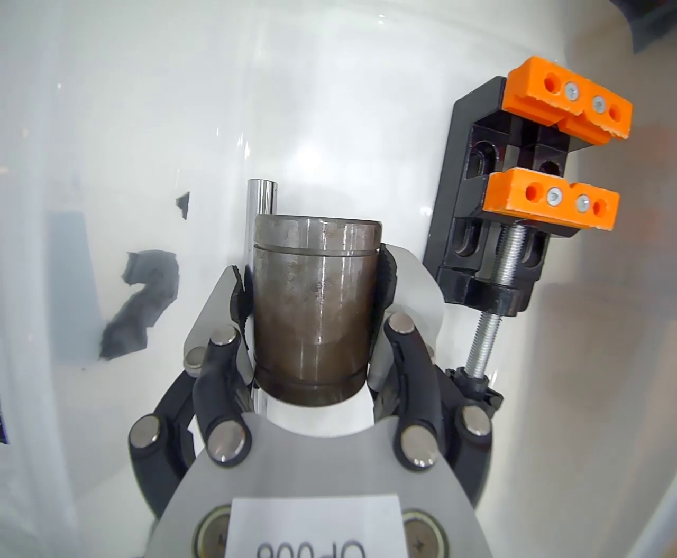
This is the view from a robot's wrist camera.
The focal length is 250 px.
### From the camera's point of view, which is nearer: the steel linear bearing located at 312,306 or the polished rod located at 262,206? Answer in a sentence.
The steel linear bearing is closest.

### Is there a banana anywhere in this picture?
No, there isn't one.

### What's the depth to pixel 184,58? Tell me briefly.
11.5 centimeters or so.

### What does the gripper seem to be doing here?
Grasping a metal cylinder.

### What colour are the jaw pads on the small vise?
The vise's jaw pads are bright orange.

